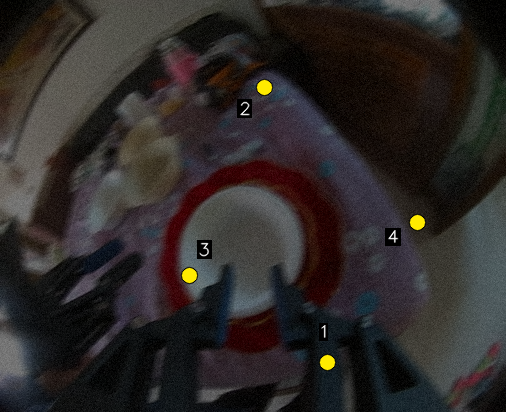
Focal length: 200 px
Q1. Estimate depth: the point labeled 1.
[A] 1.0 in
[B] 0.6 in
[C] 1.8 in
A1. C

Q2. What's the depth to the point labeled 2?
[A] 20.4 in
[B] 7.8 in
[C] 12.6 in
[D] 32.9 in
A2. C

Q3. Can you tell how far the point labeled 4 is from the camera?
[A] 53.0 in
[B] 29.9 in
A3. B

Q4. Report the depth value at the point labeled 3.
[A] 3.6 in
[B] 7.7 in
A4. B

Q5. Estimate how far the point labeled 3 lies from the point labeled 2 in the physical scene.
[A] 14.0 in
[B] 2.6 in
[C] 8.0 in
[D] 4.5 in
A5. A

